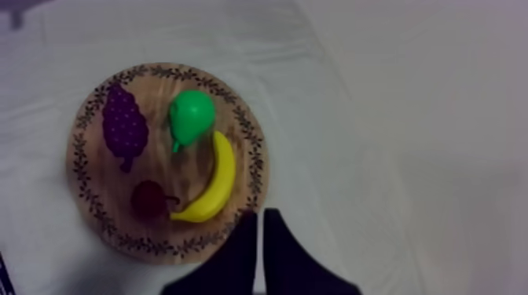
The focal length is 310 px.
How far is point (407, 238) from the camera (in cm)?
58.6
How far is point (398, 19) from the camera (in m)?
0.52
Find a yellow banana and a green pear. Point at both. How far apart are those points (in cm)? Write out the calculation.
Yellow banana: pixel (214, 182), depth ≈ 41.2 cm
Green pear: pixel (190, 114), depth ≈ 40.6 cm
Offset across the image ≈ 9.8 cm
Depth offset = 41.2 - 40.6 = 0.6 cm
Distance = √(offset across the image² + depth offset²) = √(9.8² + 0.6²) = 9.8 cm
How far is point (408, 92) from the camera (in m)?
0.55
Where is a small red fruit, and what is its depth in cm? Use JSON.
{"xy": [148, 198], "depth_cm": 35.6}
